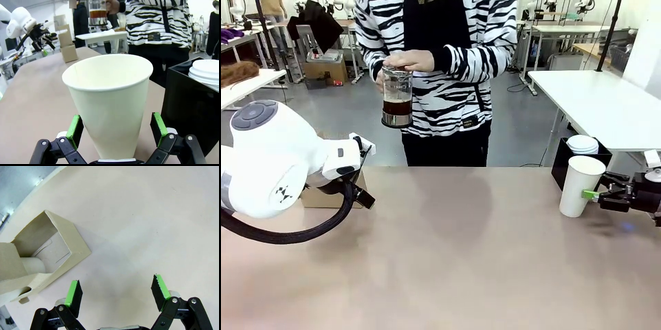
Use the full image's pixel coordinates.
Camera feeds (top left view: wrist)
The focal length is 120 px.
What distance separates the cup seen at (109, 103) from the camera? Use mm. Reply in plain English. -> From the lens, the cup seen at (109, 103) is about 87 mm away.
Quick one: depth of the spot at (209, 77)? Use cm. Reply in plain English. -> The depth of the spot at (209, 77) is 12.2 cm.
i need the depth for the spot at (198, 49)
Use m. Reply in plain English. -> Measured from the camera, the spot at (198, 49) is 3.921 m away.
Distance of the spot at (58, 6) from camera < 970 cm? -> yes
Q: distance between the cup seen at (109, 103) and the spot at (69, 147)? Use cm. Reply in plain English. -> Measured in 3D, the distance from the cup seen at (109, 103) to the spot at (69, 147) is 4.7 cm.
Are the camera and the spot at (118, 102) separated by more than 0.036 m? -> yes
